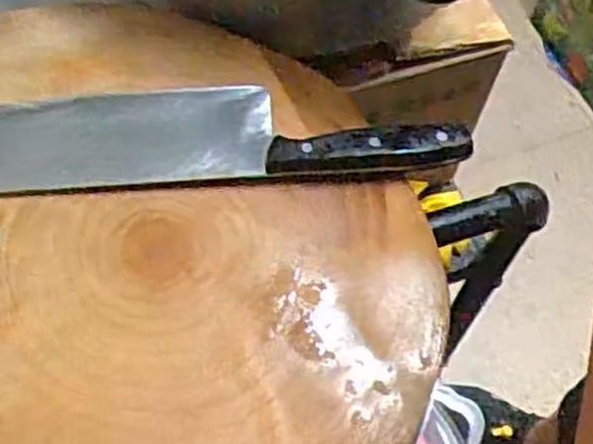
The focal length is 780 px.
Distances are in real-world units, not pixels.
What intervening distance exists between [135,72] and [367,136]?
0.161m

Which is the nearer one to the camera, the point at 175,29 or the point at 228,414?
the point at 228,414

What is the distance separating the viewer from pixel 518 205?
2.169ft

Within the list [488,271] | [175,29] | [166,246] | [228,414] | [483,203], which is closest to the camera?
[228,414]

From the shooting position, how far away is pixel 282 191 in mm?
473

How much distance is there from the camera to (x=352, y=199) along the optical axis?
0.476 metres

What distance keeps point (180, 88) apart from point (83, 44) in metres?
0.072

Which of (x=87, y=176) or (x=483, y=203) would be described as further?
(x=483, y=203)

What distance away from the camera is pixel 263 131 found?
494mm

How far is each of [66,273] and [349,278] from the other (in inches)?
6.39

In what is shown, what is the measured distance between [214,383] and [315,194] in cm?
13.0

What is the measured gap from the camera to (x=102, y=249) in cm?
45.2

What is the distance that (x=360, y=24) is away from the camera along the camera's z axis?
1.938ft

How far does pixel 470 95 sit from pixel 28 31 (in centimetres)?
36.9

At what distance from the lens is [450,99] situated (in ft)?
2.237

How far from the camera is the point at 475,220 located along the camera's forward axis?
0.660 metres

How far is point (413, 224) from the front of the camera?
47.2 cm

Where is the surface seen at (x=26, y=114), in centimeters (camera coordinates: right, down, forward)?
(-16.9, -6.7, 48.7)

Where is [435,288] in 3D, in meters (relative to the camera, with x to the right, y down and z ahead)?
(0.079, 0.038, 0.452)

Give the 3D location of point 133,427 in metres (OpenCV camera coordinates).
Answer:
(-0.084, 0.106, 0.401)

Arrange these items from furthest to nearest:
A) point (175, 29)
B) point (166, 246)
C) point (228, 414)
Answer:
point (175, 29) > point (166, 246) > point (228, 414)

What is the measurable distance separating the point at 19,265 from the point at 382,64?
0.334 metres

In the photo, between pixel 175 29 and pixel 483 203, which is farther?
pixel 483 203
